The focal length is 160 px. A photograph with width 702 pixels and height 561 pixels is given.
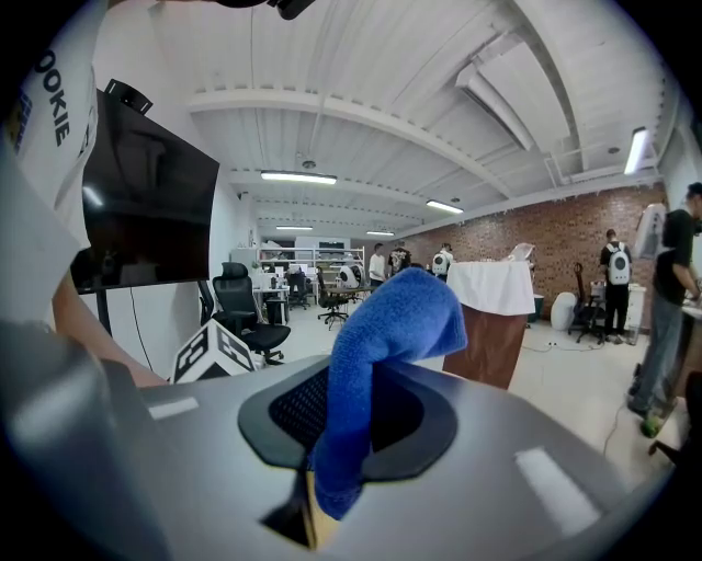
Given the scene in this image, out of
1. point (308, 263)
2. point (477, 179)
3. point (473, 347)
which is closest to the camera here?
point (473, 347)

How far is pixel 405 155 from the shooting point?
7.200 ft

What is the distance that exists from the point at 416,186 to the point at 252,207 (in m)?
3.844

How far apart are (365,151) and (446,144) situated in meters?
1.205

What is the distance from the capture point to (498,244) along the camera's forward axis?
121.02 inches

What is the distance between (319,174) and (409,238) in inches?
176.12

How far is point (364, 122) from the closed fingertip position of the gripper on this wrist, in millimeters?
2217

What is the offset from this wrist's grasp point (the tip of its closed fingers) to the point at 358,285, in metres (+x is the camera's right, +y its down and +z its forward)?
(0.100, 0.092, 2.518)

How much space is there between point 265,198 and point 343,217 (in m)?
2.078

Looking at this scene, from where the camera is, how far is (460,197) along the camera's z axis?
328.7cm

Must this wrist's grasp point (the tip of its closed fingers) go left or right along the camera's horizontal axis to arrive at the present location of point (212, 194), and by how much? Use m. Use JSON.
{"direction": "left", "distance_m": 0.780}

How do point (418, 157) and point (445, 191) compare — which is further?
point (445, 191)

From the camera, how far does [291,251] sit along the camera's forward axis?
449.6 centimetres

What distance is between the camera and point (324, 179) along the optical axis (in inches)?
90.65

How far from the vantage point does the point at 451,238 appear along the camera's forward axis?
432.8 centimetres

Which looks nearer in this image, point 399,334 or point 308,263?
point 399,334

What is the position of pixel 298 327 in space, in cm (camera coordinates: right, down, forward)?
(-98.5, 93.9, 290.7)

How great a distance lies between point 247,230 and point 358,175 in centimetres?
256.8

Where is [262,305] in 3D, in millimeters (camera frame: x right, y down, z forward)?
(-1748, 564, 2981)

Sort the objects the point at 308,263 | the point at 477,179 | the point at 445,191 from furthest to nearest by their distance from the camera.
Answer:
the point at 308,263 → the point at 445,191 → the point at 477,179

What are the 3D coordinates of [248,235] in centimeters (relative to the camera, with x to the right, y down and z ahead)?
(-225.9, -90.0, 320.9)

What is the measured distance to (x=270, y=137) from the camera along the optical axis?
68.38 inches

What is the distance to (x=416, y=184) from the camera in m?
3.075

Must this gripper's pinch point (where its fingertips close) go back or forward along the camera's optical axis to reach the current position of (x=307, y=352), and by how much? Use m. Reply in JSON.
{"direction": "forward", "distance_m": 1.896}

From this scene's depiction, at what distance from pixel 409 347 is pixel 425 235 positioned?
5903 millimetres

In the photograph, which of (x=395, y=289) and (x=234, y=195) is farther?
(x=234, y=195)

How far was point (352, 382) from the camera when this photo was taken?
7.4 centimetres
